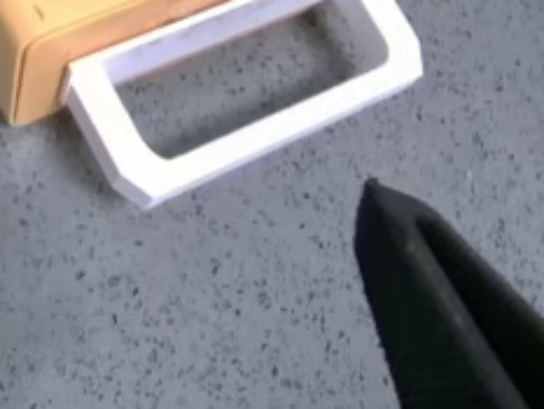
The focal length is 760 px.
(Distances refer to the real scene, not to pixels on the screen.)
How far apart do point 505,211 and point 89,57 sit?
0.215m

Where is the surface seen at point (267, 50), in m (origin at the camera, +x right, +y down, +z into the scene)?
(-0.004, -0.071, 0.362)

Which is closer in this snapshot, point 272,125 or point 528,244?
point 272,125

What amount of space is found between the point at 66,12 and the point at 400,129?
185 millimetres

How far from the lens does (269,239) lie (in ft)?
1.091

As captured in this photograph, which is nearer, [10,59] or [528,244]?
[10,59]

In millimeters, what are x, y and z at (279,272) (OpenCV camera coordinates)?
(2, 29, 329)

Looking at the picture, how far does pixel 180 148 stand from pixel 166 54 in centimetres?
4.6

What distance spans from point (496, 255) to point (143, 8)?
0.675ft

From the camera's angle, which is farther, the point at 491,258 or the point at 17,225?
the point at 491,258

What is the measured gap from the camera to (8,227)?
0.290 m

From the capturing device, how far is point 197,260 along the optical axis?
31.7 cm

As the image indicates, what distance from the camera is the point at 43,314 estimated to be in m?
0.285

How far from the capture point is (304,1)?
0.334m

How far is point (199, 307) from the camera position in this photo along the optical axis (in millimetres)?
311

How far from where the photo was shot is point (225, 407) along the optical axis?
0.302 meters

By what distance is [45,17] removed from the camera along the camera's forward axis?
0.783 ft

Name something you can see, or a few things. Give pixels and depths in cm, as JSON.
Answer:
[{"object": "handle", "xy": [243, 78], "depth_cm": 35.3}]
